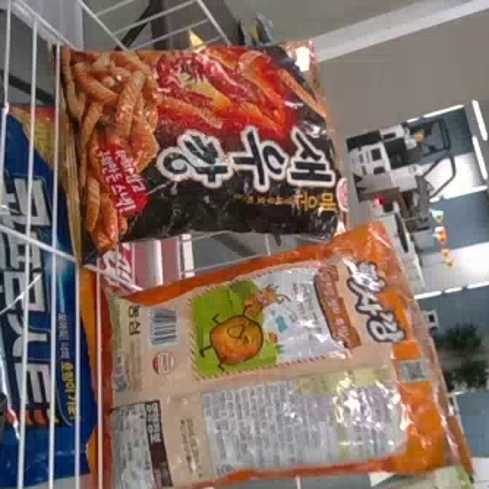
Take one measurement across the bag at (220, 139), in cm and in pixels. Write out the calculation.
Actual size ≈ 18.4 cm
Endpoints: (76, 155), (326, 129)
Size in the image = √((326 - 76)² + (155 - 129)²) = 251 px
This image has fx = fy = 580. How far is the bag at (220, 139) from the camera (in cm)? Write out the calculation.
Depth = focal length · actual size / size in the image = 580 · 18.4 / 251 = 42.5 cm
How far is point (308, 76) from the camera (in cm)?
44.5
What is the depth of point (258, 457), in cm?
33.3
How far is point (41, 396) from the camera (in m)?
0.389
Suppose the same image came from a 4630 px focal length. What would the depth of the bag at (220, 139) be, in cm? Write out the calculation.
Depth = focal length · actual size / size in the image = 4630 · 18.4 / 251 = 339.4 cm
